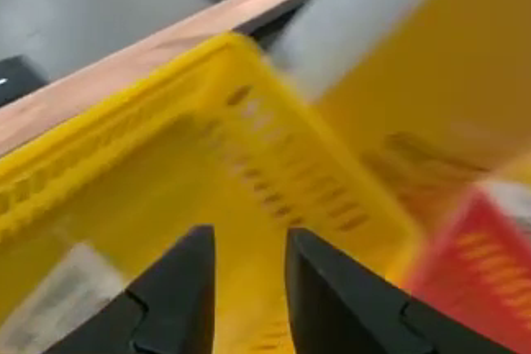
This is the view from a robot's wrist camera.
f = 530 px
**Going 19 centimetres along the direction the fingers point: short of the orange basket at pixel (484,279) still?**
Nope

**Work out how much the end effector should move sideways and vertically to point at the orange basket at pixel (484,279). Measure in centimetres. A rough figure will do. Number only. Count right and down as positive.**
[12, 8]

